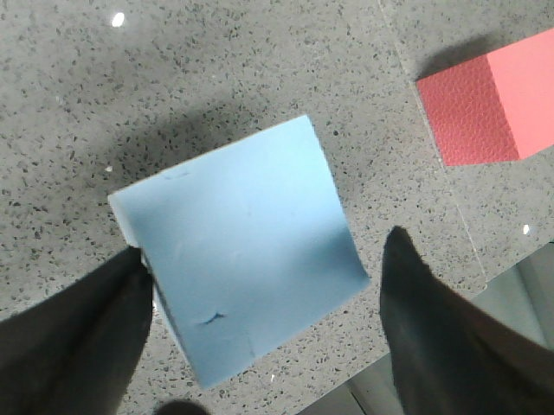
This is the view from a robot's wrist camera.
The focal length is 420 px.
Estimate the distance from the camera to the spot at (238, 78).
a. 206.4cm b. 101.3cm c. 24.4cm d. 49.7cm
=> c.
For this photo, is the spot at (215, 322) or the spot at (354, 340) closer to the camera?
a. the spot at (215, 322) b. the spot at (354, 340)
=> a.
The spot at (209, 139): more than 10cm from the lens or not?
a. No b. Yes
=> b.
Tell me how far into the scene the spot at (100, 130) sits, measured from the camera.
a. 12.2cm b. 22.1cm c. 6.7cm d. 3.7cm
=> b.
From the camera, how far is the spot at (421, 210)?
a. 27.9cm b. 40.7cm
=> a.
Depth reading at the spot at (387, 167)?
a. 27.2cm b. 46.3cm
=> a.
